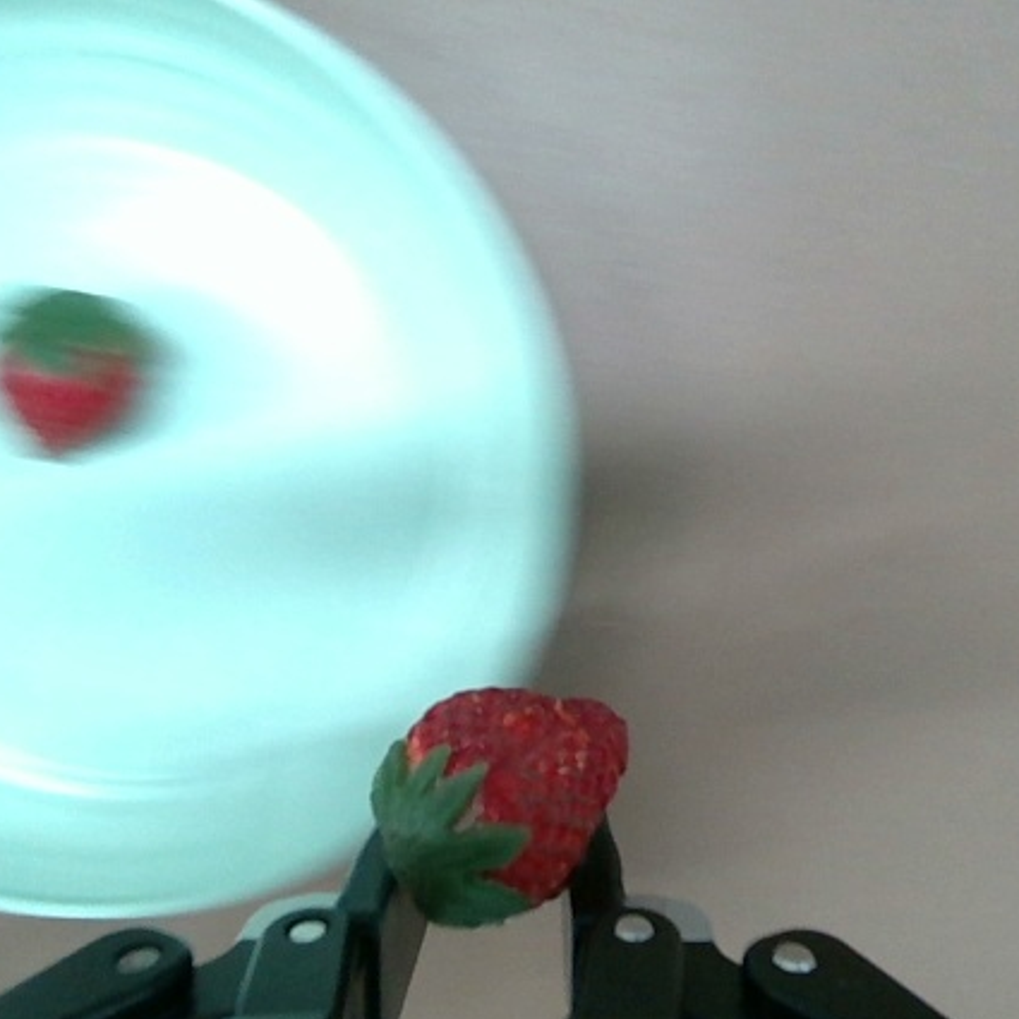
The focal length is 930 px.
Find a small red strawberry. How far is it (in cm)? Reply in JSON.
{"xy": [70, 358], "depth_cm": 17.7}
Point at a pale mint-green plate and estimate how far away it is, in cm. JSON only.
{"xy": [101, 682], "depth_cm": 21.5}
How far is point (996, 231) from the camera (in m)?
0.210
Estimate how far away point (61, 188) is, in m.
0.194
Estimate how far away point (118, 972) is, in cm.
10.6
